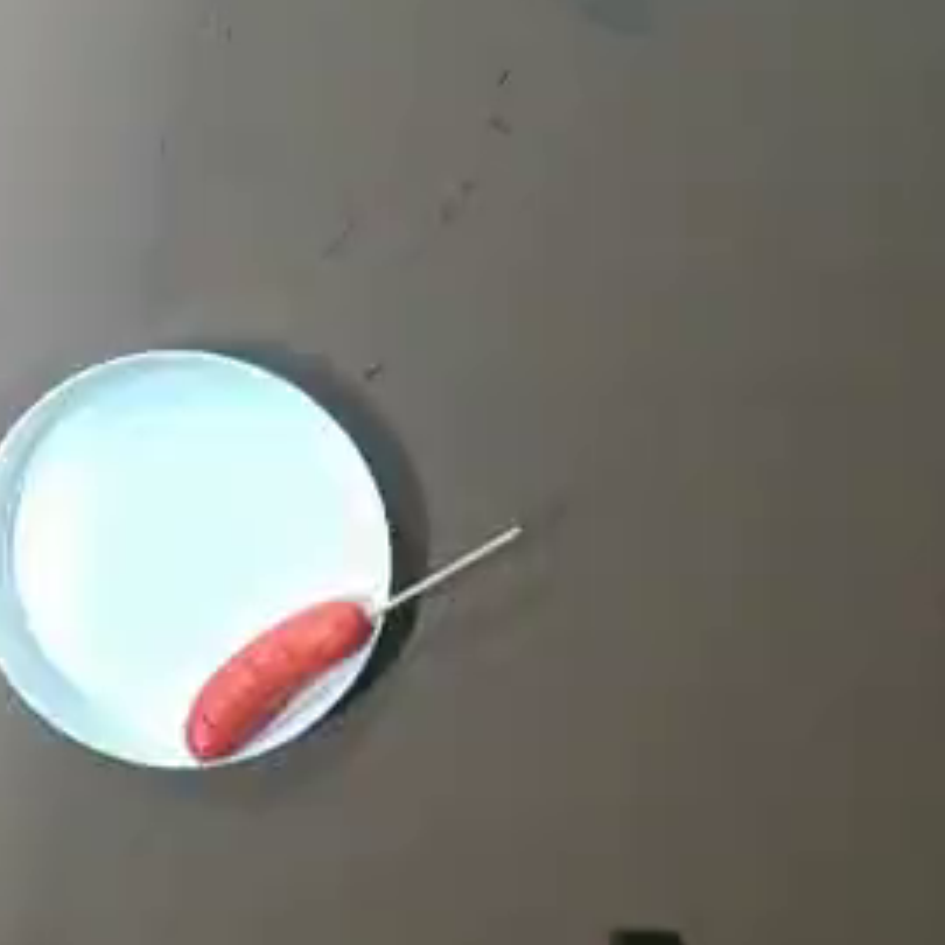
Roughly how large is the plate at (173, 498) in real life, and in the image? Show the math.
True size ≈ 17.9 cm
Edges: (14, 684), (312, 404)
Size in pixels = √((312 - 14)² + (684 - 404)²) = 409 px
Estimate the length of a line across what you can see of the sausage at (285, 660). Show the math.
True size ≈ 9.2 cm
Edges: (191, 741), (354, 602)
Size in pixels = √((354 - 191)² + (741 - 602)²) = 214 px
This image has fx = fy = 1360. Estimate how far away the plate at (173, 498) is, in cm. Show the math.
Depth = focal length · true size / size in pixels = 1360 · 17.9 / 409 = 59.5 cm
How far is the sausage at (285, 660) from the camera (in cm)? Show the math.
Depth = focal length · true size / size in pixels = 1360 · 9.2 / 214 = 58.5 cm
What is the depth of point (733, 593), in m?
0.591
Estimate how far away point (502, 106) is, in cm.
57.1
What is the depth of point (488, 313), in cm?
58.1
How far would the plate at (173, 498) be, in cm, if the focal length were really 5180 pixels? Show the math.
Depth = focal length · true size / size in pixels = 5180 · 17.9 / 409 = 226.7 cm
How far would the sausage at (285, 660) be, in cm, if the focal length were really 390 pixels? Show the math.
Depth = focal length · true size / size in pixels = 390 · 9.2 / 214 = 16.8 cm
